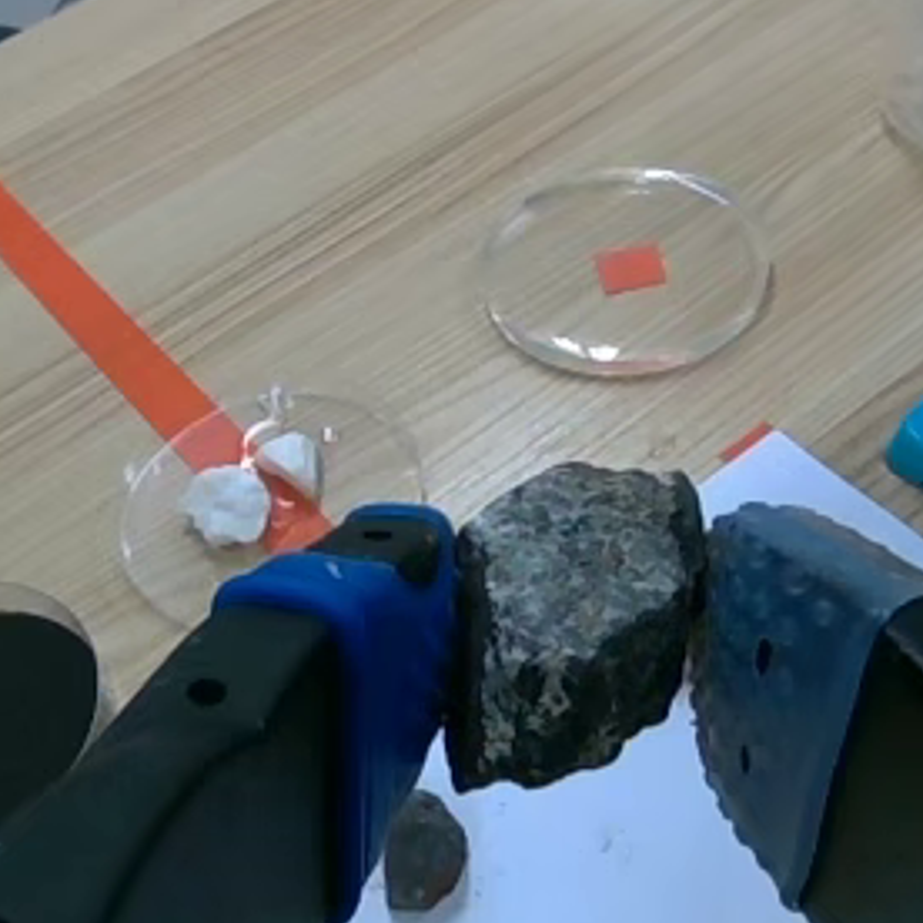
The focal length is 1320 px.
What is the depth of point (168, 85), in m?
0.515
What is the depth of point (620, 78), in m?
0.477
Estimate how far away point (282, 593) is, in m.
0.115
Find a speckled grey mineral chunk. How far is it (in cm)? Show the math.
Position in the image: (576, 593)
Edges: (565, 775), (588, 465)
Size in pixels = sqrt((588 - 565)**2 + (775 - 465)**2) = 311 px
Real size ~ 3.4 cm
Depth = focal length * real size / size in pixels = 1320 * 3.4 / 311 = 14.4 cm
